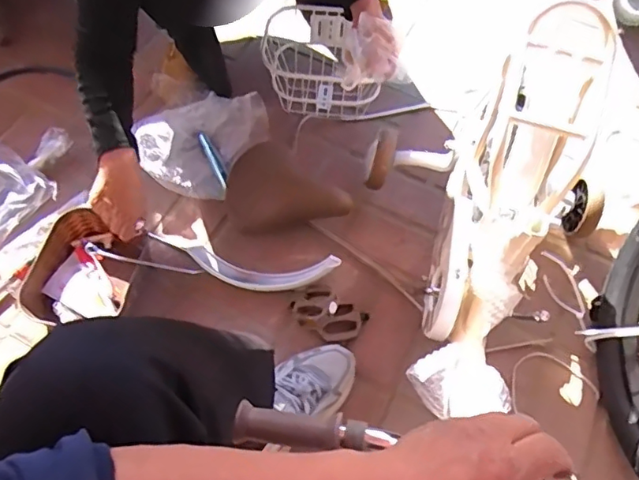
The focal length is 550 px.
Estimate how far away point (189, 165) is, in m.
0.950
